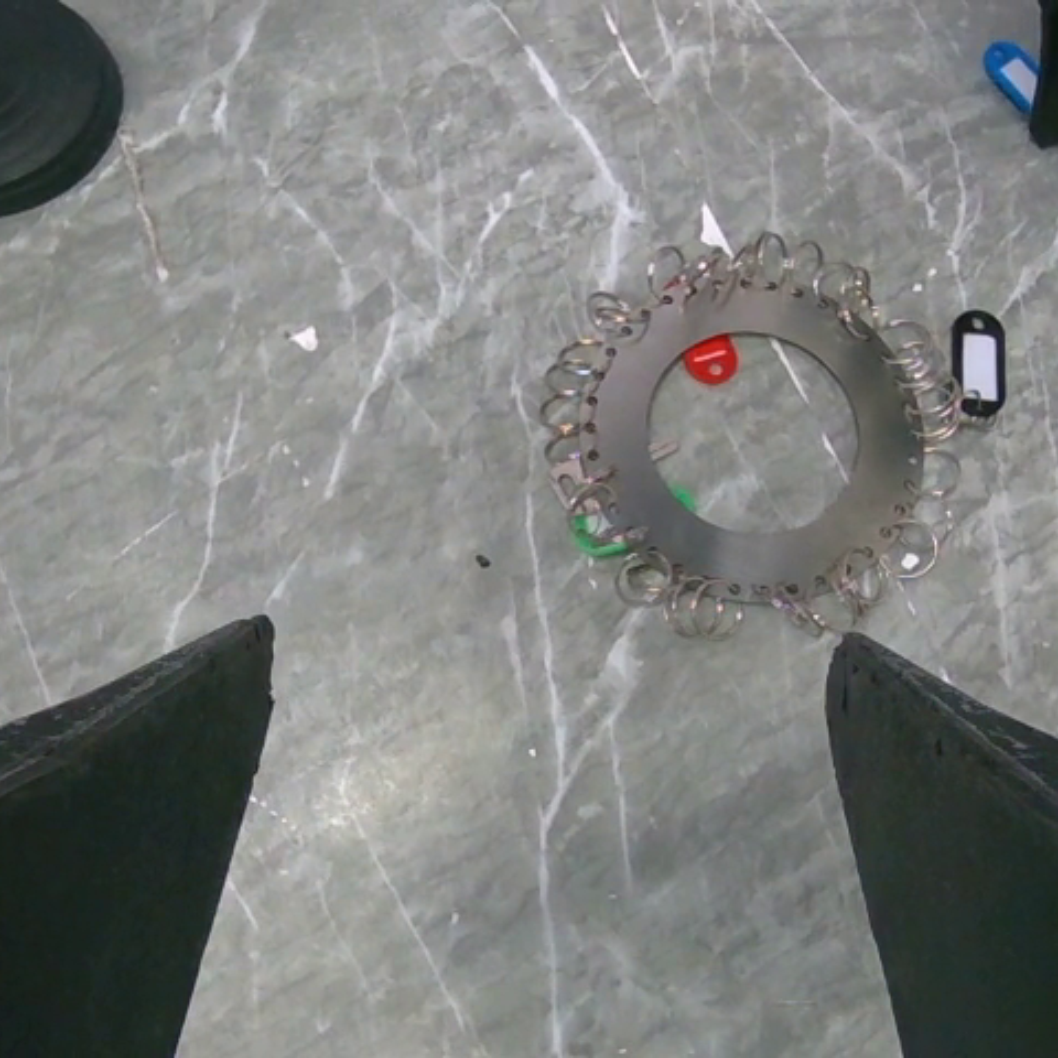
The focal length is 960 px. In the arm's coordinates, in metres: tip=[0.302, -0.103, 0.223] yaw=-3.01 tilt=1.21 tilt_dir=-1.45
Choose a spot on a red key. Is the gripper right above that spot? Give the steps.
Red key: at (708, 358)
Where the gripper would land: (544, 762)
Offset right in the picture ~ 0.063 m
Offset up in the picture ~ 0.163 m
Picture right, in the arm's axes = (cos(yaw), sin(yaw)) = (cos(-3.01), sin(-3.01)) = (-0.991, -0.131)
Picture up, in the arm's axes = (-sin(yaw), cos(yaw)) = (0.131, -0.991)
Move = offset right * picture right + offset up * picture up = 0.063 * (-0.991, -0.131) + 0.163 * (0.131, -0.991) = (-0.041, -0.170) m
New position = tip + move = (0.302, -0.103) + (-0.041, -0.170) = (0.261, -0.273) m
Length of the move = sqrt((-0.041)**2 + (-0.170)**2) = 0.175 m
Lined up (within 0.02 m)? 0.175 >= 0.02, so no
